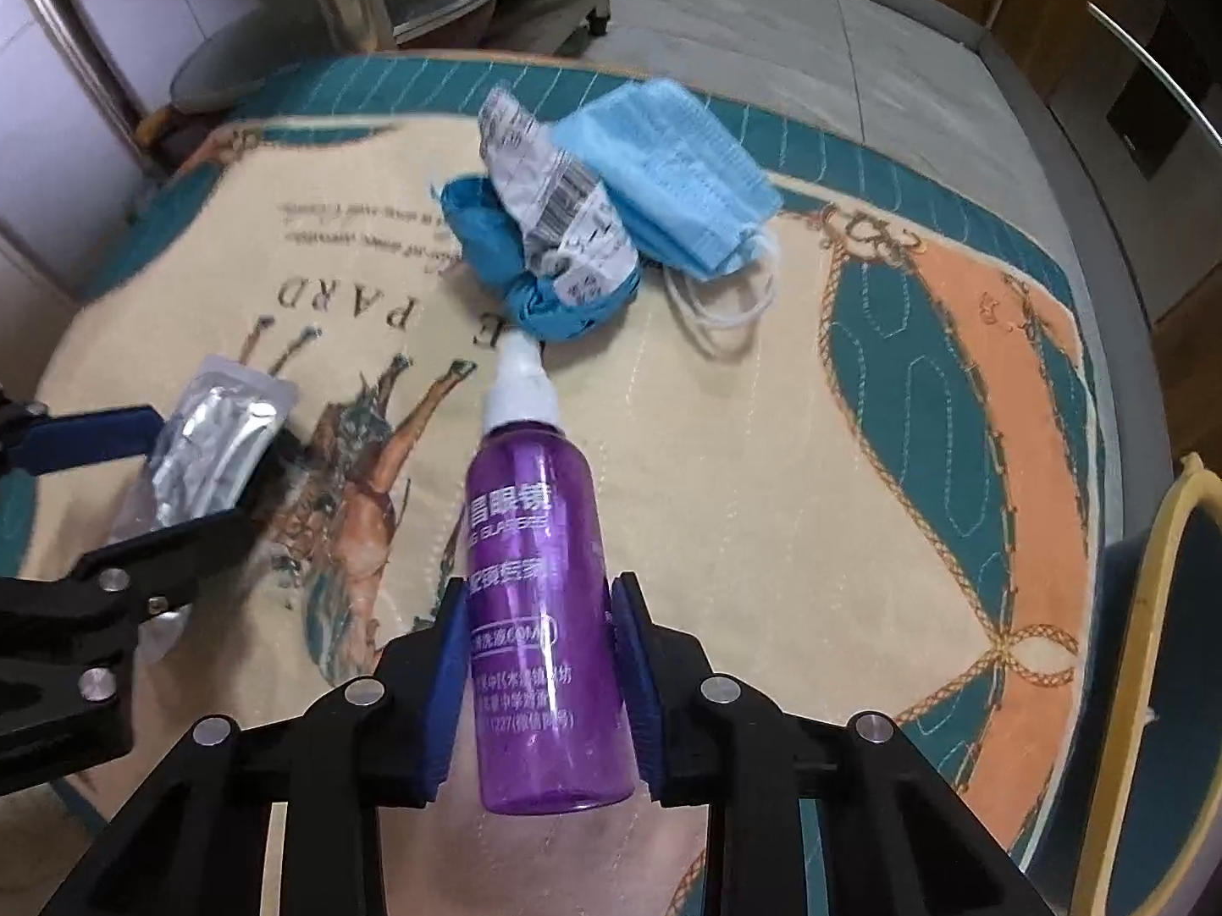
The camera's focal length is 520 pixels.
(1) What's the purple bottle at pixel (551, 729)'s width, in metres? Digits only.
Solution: 0.030
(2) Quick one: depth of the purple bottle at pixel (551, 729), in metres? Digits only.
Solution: 0.089
